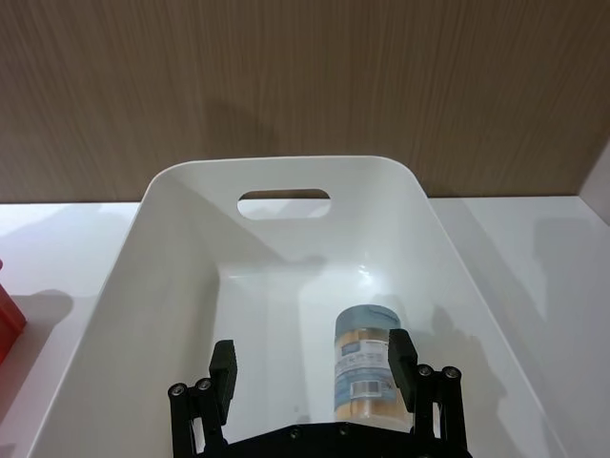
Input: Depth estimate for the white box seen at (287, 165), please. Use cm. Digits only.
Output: 29.6
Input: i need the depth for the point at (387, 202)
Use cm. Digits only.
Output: 30.8
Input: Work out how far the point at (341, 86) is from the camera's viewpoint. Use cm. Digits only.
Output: 36.8
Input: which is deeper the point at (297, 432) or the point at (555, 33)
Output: point at (555, 33)
